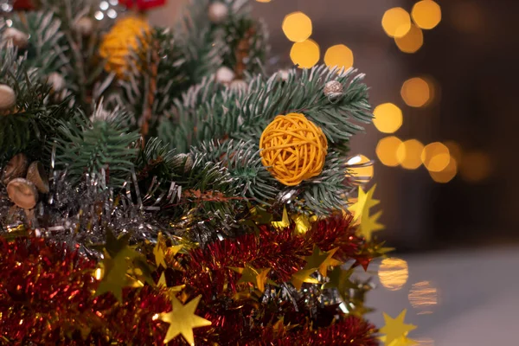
the gold star ornament near (363,203) range from camera (cm) = 41.5
real distance the fir branch near (255,114) to the golden star shape near (116,265) (cm) = 11.3
the fir branch near (255,114) vs the golden star shape near (116,265) nearer = golden star shape
the small yellow wicker ball near (293,149) grip opening (cm) = 3.1
